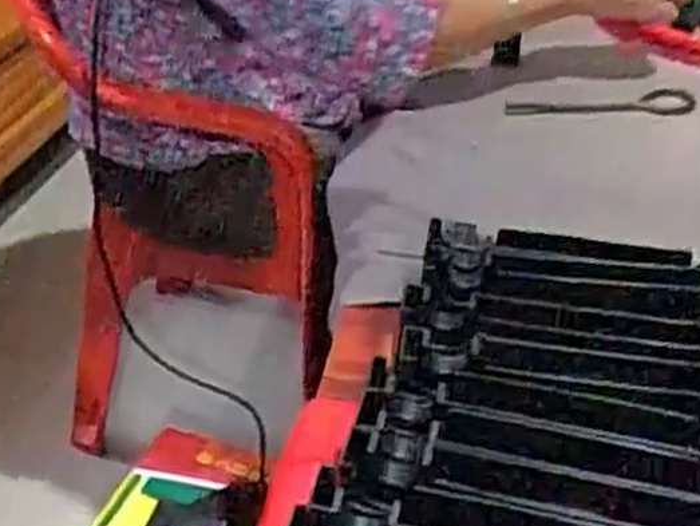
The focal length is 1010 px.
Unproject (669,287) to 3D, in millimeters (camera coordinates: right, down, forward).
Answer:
(175, 13, 560)

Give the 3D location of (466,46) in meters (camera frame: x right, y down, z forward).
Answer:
(0.102, -0.189, 0.892)

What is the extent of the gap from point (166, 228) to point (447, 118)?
1.186ft

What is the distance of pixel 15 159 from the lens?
60.58 inches

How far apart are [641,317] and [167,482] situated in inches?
27.05

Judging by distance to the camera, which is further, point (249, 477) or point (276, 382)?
point (276, 382)

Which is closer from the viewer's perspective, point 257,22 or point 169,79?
point 257,22

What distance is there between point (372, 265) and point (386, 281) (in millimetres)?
23

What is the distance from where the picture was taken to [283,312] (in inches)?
57.39

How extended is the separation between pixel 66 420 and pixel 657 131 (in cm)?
84.7

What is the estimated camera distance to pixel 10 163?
1.54 metres

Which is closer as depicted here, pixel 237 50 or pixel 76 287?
pixel 237 50

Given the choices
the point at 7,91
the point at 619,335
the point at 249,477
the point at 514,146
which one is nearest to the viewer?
the point at 619,335

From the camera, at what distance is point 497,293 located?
55.5 centimetres

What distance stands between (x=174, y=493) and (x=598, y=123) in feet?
1.91

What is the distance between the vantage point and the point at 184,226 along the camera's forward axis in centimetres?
106.6

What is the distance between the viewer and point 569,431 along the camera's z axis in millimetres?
462

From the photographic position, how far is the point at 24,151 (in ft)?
5.02

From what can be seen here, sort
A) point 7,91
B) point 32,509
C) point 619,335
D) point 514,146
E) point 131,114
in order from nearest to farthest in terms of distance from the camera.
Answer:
point 619,335 → point 514,146 → point 131,114 → point 32,509 → point 7,91

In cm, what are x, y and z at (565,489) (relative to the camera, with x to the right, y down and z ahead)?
(9.2, 9.7, 43.6)

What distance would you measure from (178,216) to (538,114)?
39.3cm

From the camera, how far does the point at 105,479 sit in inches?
50.19

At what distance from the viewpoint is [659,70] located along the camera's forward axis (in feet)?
3.42
